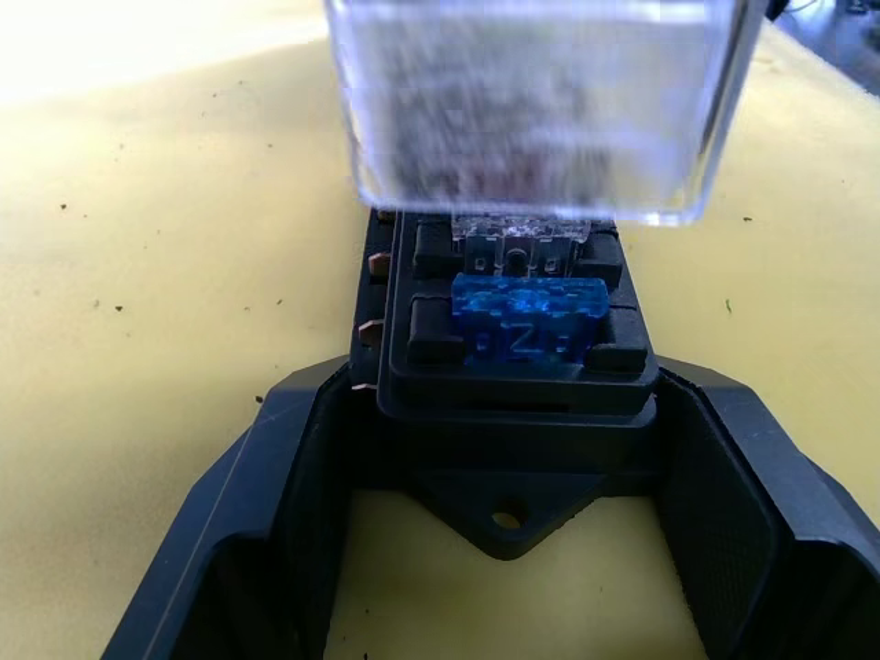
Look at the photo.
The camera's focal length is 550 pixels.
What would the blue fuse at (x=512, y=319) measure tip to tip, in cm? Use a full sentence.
The actual length of the blue fuse at (x=512, y=319) is close to 2.0cm.
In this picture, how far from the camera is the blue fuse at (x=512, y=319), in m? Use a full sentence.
The z-distance from the camera to the blue fuse at (x=512, y=319) is 0.074m.
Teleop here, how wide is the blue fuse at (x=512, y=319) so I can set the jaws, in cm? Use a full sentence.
From the image, the width of the blue fuse at (x=512, y=319) is estimated at 1.2cm.
